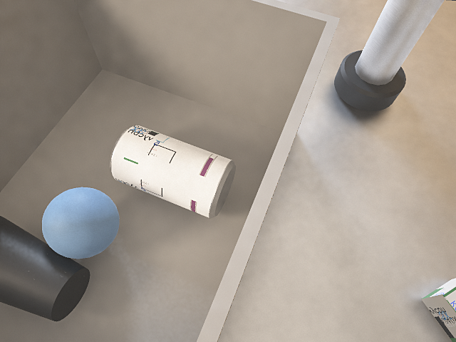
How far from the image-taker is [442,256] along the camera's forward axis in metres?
0.355

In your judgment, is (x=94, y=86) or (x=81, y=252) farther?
(x=94, y=86)

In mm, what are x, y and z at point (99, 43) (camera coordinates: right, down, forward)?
(-167, -165, 421)

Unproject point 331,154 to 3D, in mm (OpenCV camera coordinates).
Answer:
(132, -20, 413)

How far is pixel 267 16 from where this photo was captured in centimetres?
29.4

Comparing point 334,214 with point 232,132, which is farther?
point 232,132

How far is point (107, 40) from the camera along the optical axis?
409mm

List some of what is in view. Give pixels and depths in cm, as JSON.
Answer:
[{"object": "can", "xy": [172, 170], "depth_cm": 32.1}]

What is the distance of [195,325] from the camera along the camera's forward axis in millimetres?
313

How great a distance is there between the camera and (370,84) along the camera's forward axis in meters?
0.425

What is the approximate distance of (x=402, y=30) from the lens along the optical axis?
35.5cm

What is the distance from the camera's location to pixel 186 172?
319 mm

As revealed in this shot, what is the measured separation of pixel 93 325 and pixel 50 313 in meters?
0.054

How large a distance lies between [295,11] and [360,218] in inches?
9.20

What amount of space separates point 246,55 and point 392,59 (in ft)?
0.603

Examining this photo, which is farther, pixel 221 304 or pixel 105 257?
pixel 105 257

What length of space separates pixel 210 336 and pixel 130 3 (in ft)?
1.088

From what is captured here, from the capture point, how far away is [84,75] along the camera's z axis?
43.6cm
